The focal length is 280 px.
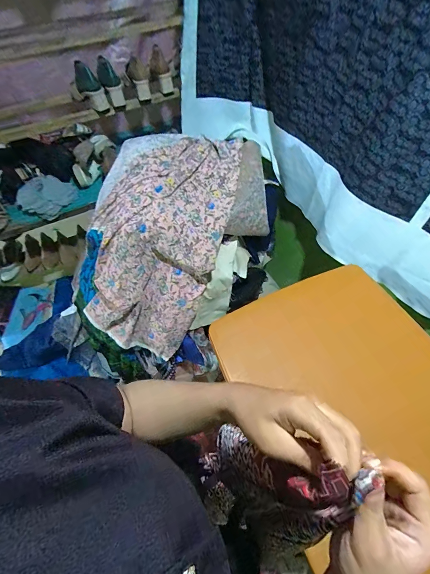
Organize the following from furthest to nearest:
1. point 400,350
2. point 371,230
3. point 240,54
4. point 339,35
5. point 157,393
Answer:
point 240,54, point 371,230, point 339,35, point 400,350, point 157,393

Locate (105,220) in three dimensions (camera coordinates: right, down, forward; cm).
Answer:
(-32.4, -19.7, 84.0)

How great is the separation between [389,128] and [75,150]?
1.06 meters

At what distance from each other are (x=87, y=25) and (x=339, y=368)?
1.17 m

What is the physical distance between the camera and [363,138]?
70.3 cm

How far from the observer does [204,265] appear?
0.82m

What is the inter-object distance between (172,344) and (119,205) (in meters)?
0.48

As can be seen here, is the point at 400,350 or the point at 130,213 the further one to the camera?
the point at 130,213

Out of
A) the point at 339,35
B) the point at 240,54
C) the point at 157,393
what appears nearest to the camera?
the point at 157,393

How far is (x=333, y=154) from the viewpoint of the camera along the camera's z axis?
84.5cm

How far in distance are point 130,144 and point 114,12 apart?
16.72 inches

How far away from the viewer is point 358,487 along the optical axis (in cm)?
20.2

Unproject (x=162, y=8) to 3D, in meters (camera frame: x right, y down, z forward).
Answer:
(-0.172, -0.906, 0.925)

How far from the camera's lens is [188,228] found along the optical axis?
789 millimetres

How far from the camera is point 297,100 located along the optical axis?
3.002 ft

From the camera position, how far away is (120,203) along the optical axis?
815 millimetres

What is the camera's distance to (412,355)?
22.43 inches

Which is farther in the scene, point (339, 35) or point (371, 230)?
point (371, 230)

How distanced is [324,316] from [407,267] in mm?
379

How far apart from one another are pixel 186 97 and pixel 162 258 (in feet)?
2.14

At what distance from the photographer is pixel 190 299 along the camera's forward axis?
887 mm

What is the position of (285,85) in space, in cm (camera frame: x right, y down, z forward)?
(23.0, -66.1, 93.0)

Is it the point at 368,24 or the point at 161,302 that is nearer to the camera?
the point at 368,24
